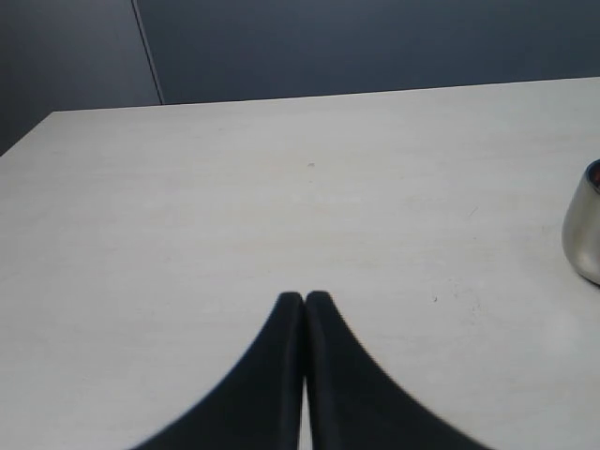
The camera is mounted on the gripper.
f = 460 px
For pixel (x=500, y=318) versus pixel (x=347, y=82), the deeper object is pixel (x=347, y=82).
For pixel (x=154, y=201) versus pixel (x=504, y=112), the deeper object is pixel (x=504, y=112).
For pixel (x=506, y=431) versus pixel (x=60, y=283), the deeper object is pixel (x=60, y=283).
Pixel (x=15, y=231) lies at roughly 47.5 centimetres from the camera.
